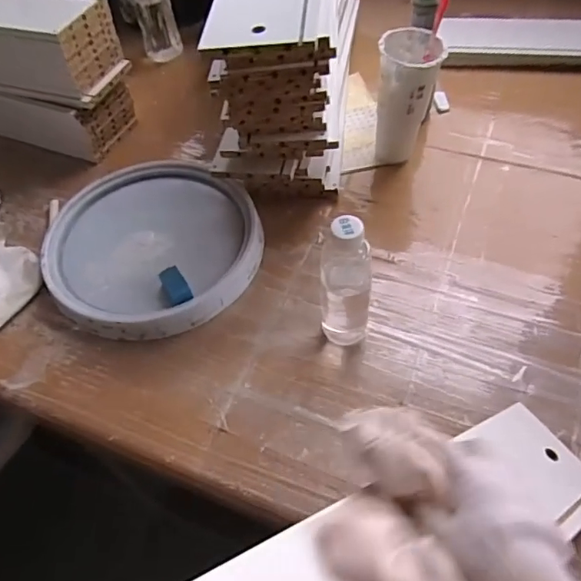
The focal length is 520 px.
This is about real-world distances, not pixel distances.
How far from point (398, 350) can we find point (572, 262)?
0.279 m

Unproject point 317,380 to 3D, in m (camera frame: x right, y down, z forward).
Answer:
(0.032, 0.107, 0.616)

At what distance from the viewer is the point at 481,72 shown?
39.68 inches

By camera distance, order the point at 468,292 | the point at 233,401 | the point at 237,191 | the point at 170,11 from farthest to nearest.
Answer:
the point at 170,11 → the point at 237,191 → the point at 468,292 → the point at 233,401

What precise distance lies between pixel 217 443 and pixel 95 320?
223 mm

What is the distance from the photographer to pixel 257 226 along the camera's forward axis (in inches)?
29.07

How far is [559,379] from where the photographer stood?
0.612 meters

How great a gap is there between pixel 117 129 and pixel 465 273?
0.632 metres

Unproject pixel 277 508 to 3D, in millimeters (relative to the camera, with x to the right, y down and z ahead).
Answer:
(-14, 225, 537)

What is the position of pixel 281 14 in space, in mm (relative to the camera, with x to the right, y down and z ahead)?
(-9, -289, 546)

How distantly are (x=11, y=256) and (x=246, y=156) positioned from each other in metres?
0.370

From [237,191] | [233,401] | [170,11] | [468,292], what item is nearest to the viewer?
[233,401]

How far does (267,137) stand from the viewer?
0.694 meters

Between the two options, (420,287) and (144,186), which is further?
(144,186)

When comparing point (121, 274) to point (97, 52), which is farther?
point (97, 52)

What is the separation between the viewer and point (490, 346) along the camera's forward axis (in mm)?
633

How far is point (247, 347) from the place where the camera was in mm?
649

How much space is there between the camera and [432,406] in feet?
1.945

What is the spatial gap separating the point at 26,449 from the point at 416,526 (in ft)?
3.612

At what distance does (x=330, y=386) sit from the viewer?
0.612 metres

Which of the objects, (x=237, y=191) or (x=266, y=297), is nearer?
(x=266, y=297)

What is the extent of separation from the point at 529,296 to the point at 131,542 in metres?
1.251

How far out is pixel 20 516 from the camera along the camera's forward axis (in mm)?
1237
